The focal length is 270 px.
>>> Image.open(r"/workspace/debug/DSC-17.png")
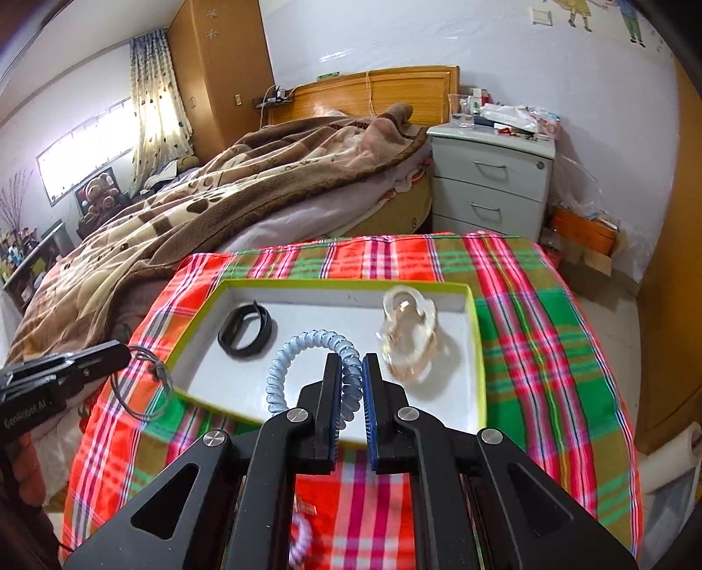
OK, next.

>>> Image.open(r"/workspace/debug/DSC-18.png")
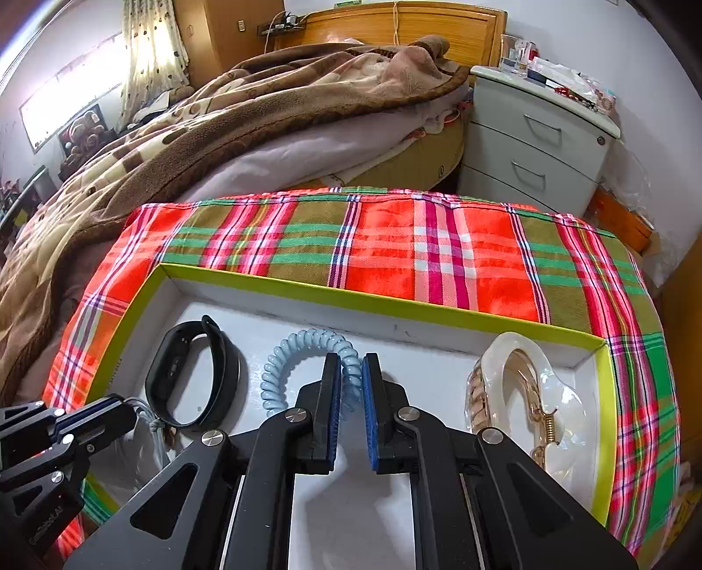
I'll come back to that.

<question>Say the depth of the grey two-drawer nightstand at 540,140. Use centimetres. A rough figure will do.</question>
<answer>46 centimeters</answer>
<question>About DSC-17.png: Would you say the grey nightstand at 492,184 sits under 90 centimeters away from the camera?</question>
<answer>yes</answer>
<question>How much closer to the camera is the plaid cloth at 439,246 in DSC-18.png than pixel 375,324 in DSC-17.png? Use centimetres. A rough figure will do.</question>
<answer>9 centimeters</answer>
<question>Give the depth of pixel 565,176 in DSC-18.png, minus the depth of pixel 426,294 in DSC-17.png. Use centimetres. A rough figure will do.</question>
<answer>21 centimeters</answer>
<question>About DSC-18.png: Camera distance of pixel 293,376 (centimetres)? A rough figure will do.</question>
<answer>13 centimeters</answer>
